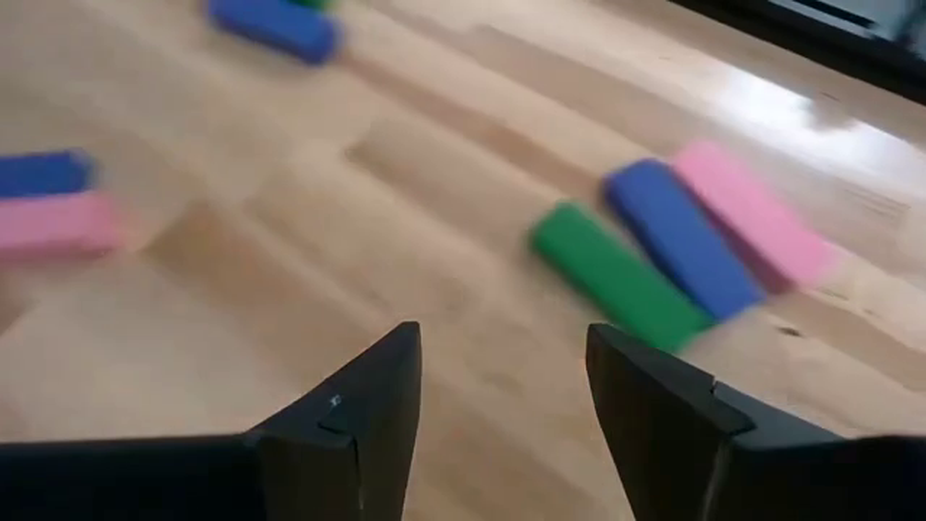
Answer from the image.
gripper has to go right for the pink block @ (x=789, y=258)? Reply YES or NO.
YES

Would a 14 centimeters advance of the TCP along its approach vector fall short of the blue block @ (x=683, y=243)? Reply YES or NO.
NO

How far are the tips of the gripper jaws from the green block @ (x=641, y=303)? I need it in cm.
The fingertips are 9.2 centimeters from the green block @ (x=641, y=303).

Test item: indicate whether the blue block @ (x=683, y=243) is located left or right of the gripper.
For the blue block @ (x=683, y=243), it's right.

Would moving the gripper 4 centimeters in its pointing direction leave it still before the pink block @ (x=789, y=258)? Reply YES or NO.
YES

